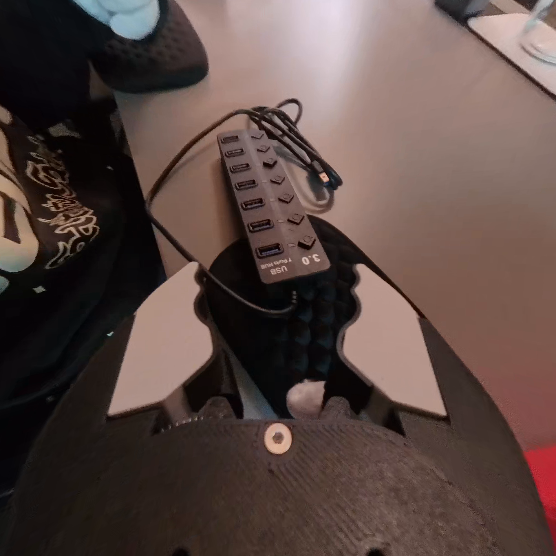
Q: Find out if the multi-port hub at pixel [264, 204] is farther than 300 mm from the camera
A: nope
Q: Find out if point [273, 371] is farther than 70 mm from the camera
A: yep
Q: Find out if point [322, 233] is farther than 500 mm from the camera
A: nope
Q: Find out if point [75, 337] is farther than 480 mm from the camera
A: nope
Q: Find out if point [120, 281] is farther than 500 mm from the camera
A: nope
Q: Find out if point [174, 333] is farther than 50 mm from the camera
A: yep
